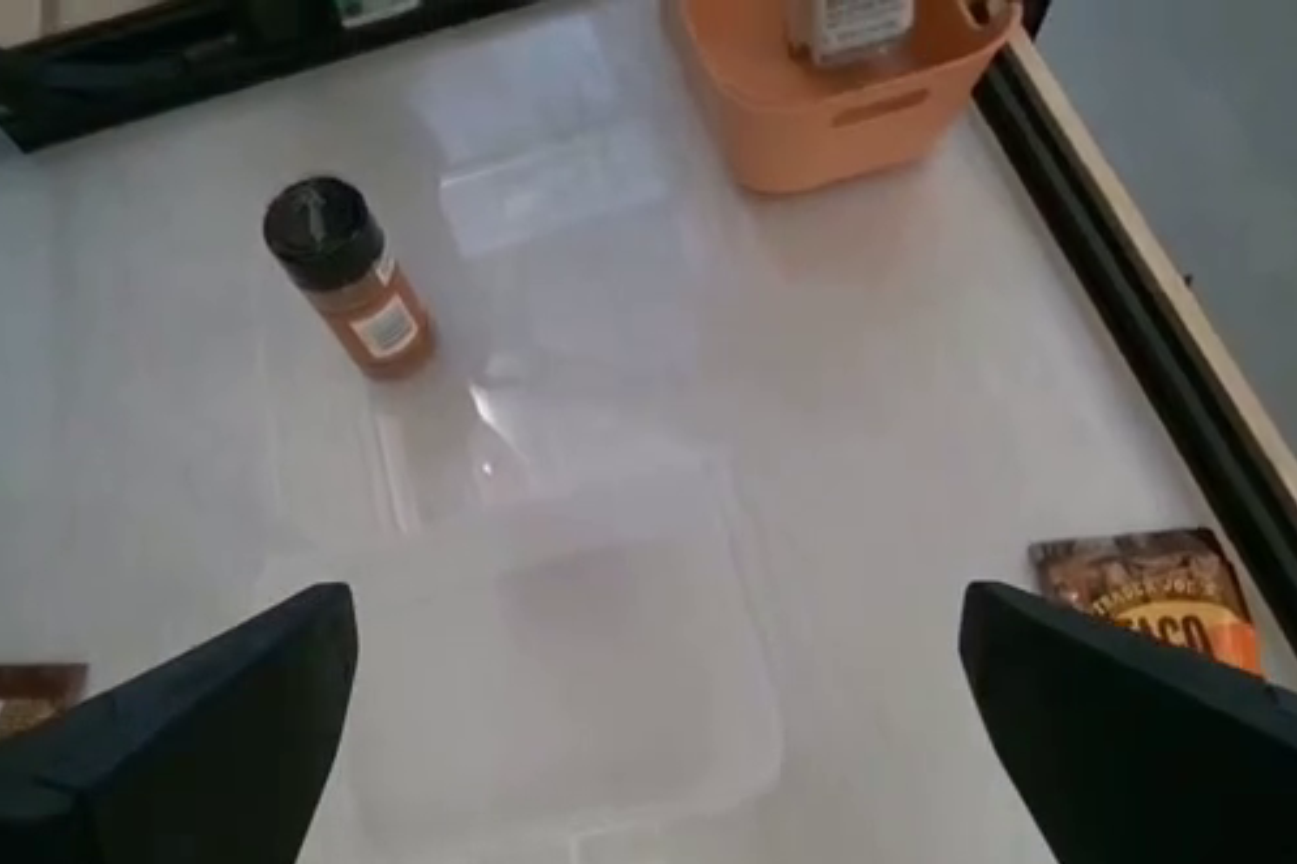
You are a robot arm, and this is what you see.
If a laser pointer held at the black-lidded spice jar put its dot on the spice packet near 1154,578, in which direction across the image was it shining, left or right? right
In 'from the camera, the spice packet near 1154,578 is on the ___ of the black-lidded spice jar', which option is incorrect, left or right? left
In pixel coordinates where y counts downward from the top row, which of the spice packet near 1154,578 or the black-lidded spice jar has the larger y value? the spice packet
